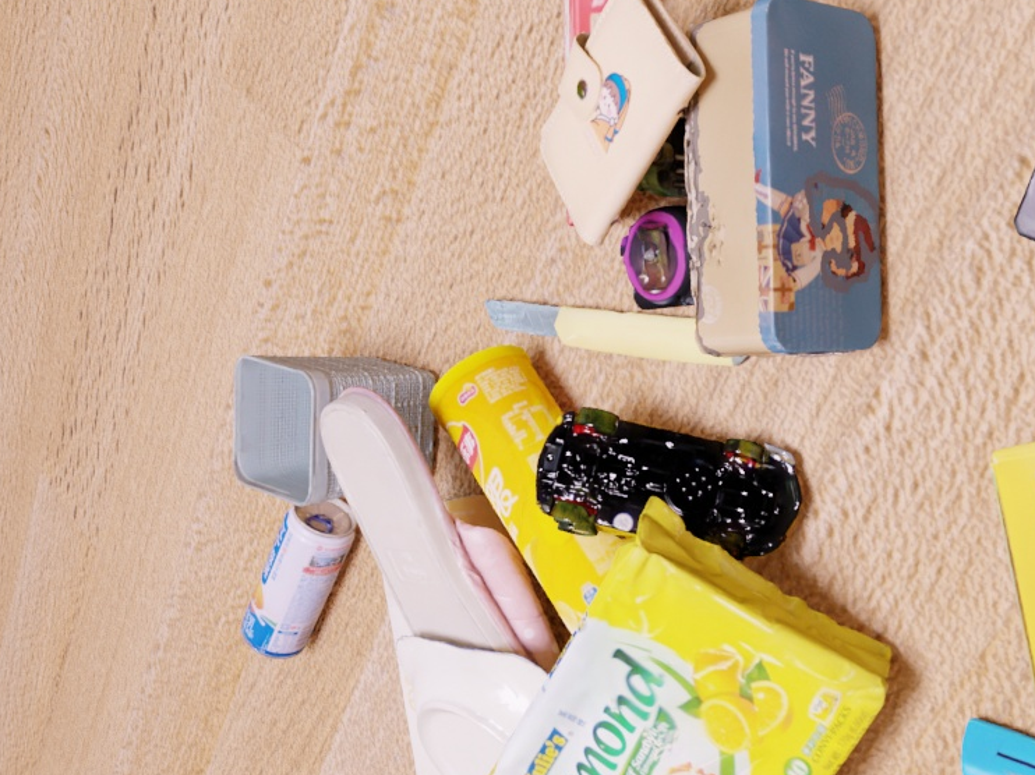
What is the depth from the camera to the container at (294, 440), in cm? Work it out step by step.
Opposite edges: (233, 430), (436, 430)
True size across the view ≈ 13.9 cm
Size in the image = 436 − 233 = 203 px
Focal length ≈ 1280 px
Depth = focal length × true size ÷ size in the image = 1280 × 13.9 ÷ 203 = 87.6 cm
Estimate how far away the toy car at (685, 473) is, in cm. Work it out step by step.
Opposite edges: (537, 461), (798, 515)
True size across the view ≈ 15.0 cm
Size in the image = √((798 − 537)² + (515 − 461)²) = 267 px
Depth = focal length × true size ÷ size in the image = 1280 × 15.0 ÷ 267 = 71.9 cm
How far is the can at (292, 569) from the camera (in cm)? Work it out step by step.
Opposite edges: (332, 502), (265, 654)
True size across the view ≈ 12.9 cm
Size in the image = √((332 − 265)² + (654 − 502)²) = 166 px
Depth = focal length × true size ÷ size in the image = 1280 × 12.9 ÷ 166 = 99.5 cm
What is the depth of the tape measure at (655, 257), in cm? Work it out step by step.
Opposite edges: (654, 208), (660, 308)
True size across the view ≈ 5.6 cm
Size in the image = √((660 − 654)² + (308 − 208)²) = 100 px
Depth = focal length × true size ÷ size in the image = 1280 × 5.6 ÷ 100 = 71.7 cm
